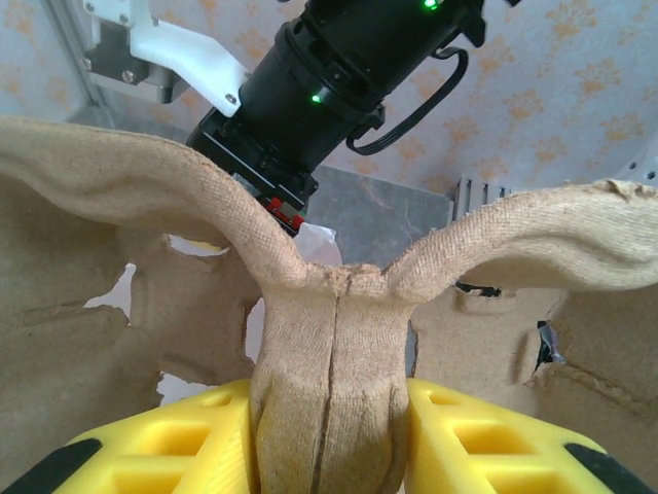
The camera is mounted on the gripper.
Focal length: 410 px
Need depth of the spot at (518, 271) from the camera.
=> 3.2 inches
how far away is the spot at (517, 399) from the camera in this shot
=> 4.9 inches
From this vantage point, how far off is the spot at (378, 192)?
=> 27.1 inches
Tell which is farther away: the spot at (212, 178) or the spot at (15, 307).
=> the spot at (15, 307)
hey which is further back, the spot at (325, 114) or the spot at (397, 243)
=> the spot at (397, 243)
